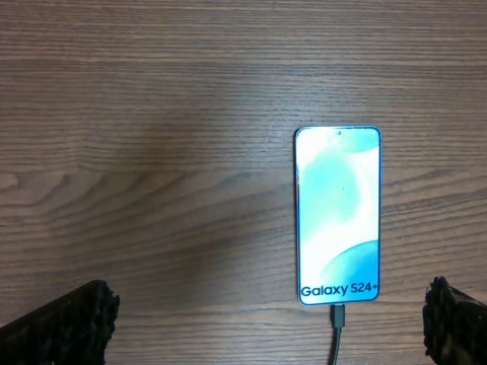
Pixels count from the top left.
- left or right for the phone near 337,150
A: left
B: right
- B
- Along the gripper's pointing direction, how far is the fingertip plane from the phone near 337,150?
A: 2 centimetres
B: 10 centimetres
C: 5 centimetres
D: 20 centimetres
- D
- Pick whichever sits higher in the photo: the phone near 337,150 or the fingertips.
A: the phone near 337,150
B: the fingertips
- A
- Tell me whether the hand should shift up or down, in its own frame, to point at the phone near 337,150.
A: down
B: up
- A
